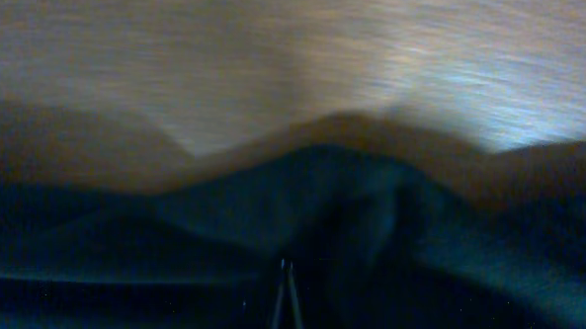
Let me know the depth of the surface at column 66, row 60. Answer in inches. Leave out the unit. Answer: 3.4
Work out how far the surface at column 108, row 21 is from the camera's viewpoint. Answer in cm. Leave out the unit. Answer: 8.2
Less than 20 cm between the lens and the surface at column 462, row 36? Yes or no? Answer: Yes
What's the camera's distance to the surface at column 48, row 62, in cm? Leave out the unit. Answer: 8.8
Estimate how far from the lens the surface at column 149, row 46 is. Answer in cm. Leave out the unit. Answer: 8.3
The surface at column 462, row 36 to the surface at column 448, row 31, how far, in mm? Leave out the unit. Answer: 4
